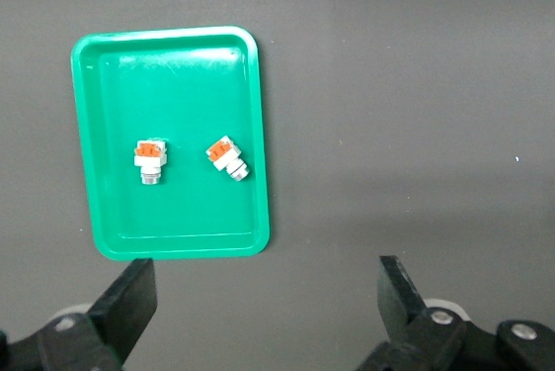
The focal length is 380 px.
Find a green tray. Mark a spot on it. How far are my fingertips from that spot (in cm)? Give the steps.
Where the fingertips would meet: pixel (268, 282), depth ≈ 16.4 cm
Green tray: pixel (183, 88), depth ≈ 56.4 cm
Forward = object depth - fingertip depth = 56.4 - 16.4 = 40.0 cm
Right of the fingertips ≈ -15.1 cm
Down from the fingertips ≈ -13.5 cm
Total distance = sqrt(forward^2 + right^2 + down^2) = sqrt(40.0^2 + (-15.1)^2 + (-13.5)^2) = 44.8 cm
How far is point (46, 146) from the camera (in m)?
0.58
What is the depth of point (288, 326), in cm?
61.1
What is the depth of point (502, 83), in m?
0.55
